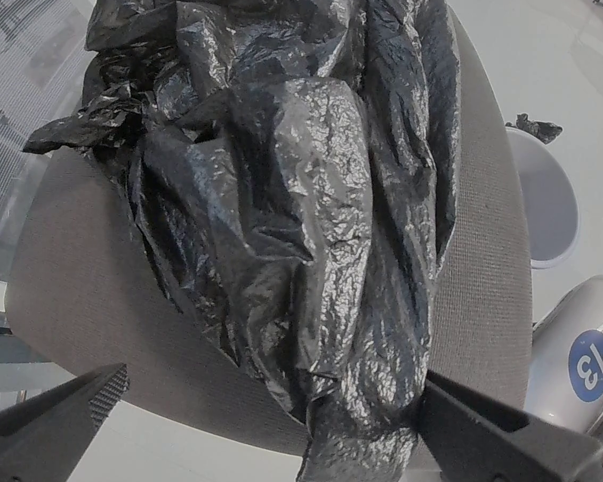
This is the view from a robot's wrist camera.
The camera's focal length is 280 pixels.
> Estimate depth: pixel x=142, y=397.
The camera is 12.1 cm from pixel x=142, y=397.
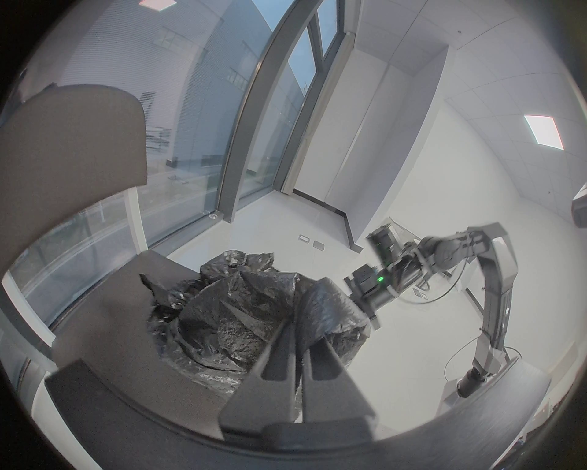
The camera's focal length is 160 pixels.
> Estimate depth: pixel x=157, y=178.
The camera is 62.3 cm from pixel x=157, y=178.
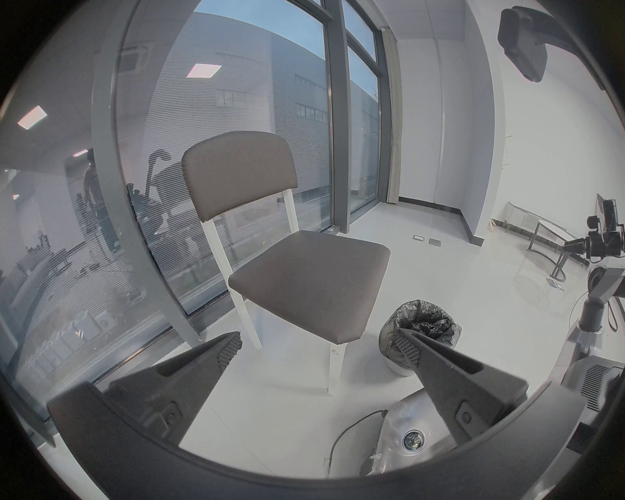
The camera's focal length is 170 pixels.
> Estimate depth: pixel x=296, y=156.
The camera is 108.6 cm from pixel x=296, y=156.
